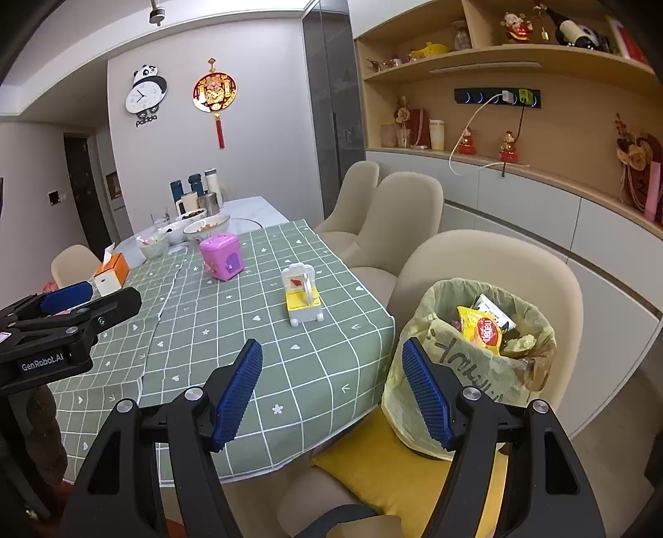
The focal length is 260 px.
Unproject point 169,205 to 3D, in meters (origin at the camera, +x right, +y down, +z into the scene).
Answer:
(-1.393, -0.627, 1.818)

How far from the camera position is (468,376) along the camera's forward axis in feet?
0.772

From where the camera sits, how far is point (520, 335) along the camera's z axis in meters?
0.332

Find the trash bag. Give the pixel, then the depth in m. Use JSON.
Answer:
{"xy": [451, 359], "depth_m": 0.251}

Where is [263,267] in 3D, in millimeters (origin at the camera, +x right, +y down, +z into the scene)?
(-165, -29, 602)

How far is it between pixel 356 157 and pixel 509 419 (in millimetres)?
1757

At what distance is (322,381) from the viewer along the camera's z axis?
313 mm

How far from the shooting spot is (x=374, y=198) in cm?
111.3

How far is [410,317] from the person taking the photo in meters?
0.447

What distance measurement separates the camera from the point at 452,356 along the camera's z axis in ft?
0.826

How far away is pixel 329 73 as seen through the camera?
1.440 m

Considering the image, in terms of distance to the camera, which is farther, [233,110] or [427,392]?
[233,110]

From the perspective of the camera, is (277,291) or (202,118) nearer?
(277,291)

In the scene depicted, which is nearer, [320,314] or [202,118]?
[320,314]

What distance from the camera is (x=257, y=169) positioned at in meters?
2.017

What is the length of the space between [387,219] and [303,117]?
5.050 feet

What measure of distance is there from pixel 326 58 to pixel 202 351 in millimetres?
2034

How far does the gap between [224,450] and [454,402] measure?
10.90 inches
